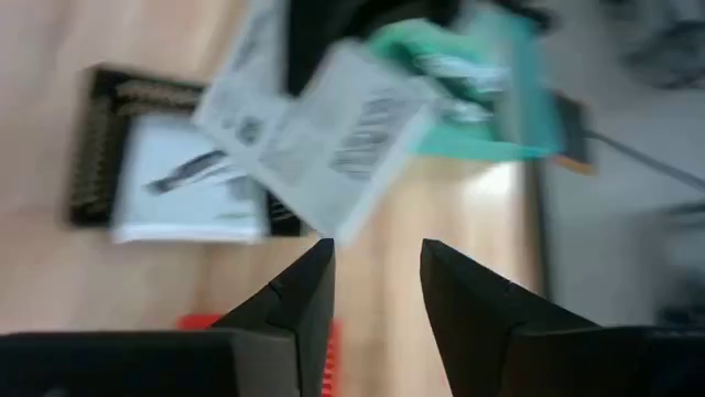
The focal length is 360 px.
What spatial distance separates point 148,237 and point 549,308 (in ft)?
0.721

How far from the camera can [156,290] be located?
0.271 metres

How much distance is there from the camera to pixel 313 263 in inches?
3.41

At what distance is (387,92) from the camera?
0.174 metres

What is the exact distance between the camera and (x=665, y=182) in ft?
8.565

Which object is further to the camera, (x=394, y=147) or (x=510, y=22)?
(x=510, y=22)

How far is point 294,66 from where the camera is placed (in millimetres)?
185

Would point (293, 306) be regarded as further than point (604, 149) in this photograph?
No

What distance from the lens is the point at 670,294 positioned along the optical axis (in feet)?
7.479

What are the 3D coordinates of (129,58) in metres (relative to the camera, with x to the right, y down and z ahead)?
(-0.186, -0.116, 0.299)

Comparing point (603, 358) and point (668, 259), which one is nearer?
point (603, 358)

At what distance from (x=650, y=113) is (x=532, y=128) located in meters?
3.083

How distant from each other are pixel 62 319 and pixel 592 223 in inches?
96.57

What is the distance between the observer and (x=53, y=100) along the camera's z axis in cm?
26.8

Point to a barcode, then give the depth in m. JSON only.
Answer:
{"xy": [361, 140], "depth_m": 0.178}

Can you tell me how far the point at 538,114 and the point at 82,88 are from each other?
19.06 inches

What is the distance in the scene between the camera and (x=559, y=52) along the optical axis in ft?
7.530

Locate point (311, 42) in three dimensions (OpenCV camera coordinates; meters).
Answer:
(-0.019, -0.076, 0.176)
